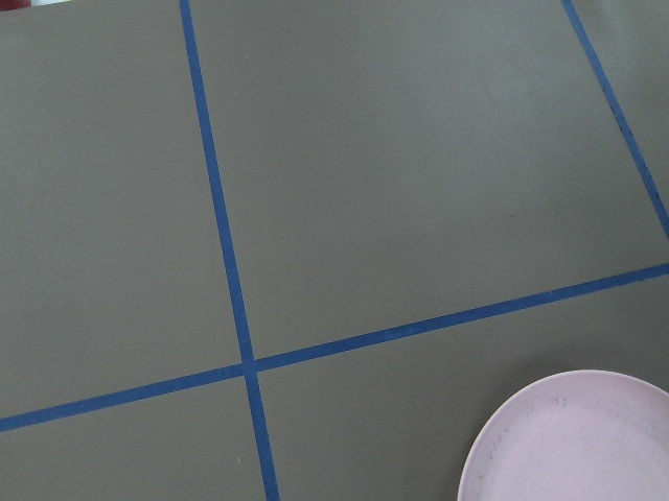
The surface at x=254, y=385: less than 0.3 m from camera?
No.
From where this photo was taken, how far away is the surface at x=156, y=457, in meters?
0.378
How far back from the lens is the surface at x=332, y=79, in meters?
0.483
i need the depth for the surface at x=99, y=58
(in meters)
0.477
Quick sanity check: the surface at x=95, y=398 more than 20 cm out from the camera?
Yes.
